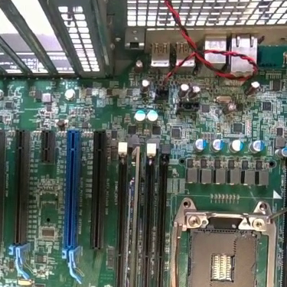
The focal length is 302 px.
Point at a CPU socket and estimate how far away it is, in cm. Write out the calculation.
Location: (224, 267)
Edge pixels: (169, 267), (275, 272)
Size in the image = sqrt((275 - 169)^2 + (272 - 267)^2) = 106 px
Real size: about 7.9 cm
Depth = focal length * real size / size in the image = 302 * 7.9 / 106 = 22.5 cm
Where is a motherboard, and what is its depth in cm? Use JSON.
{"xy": [45, 220], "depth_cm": 24.1}
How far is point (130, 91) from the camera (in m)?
0.234
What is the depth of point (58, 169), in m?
0.240
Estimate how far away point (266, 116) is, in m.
0.226
